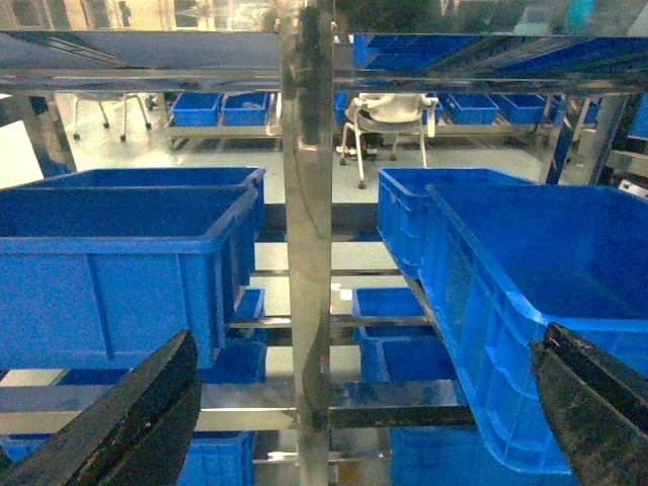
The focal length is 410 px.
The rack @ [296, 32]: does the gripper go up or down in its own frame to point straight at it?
up

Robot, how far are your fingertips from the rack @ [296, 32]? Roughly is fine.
9 inches

